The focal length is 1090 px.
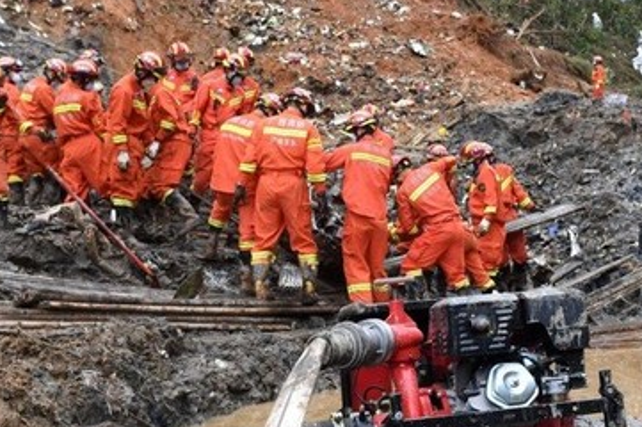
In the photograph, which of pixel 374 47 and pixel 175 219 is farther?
pixel 374 47

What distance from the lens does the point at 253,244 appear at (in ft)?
30.2

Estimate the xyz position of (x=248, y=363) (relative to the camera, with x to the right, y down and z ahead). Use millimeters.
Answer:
(-504, 1067, 7971)

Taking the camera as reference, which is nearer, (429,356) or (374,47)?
(429,356)

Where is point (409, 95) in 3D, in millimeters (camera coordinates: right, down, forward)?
(1622, -2160, 19823)

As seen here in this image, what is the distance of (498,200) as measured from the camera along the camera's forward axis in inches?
378

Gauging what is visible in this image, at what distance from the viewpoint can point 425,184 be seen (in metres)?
8.97

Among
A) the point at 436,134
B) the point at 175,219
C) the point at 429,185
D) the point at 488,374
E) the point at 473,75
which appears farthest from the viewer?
the point at 473,75

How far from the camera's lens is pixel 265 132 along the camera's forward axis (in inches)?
350

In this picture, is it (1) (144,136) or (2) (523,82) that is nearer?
(1) (144,136)

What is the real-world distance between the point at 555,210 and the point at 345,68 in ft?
29.9

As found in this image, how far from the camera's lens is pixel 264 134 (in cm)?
891

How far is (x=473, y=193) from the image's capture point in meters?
9.56

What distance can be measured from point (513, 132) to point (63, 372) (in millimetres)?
10761

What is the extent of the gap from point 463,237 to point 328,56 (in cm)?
1245

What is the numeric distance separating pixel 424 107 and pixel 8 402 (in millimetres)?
13918

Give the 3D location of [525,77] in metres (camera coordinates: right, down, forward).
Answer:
(4.24, -2.83, 22.29)

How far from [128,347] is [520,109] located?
10.9 m

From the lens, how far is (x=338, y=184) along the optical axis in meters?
11.4

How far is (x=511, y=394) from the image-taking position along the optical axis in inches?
173

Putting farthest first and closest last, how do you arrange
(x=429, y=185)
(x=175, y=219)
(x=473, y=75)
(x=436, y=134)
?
(x=473, y=75), (x=436, y=134), (x=175, y=219), (x=429, y=185)

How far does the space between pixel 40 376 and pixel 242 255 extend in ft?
11.0

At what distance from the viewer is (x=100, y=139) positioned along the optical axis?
1045cm
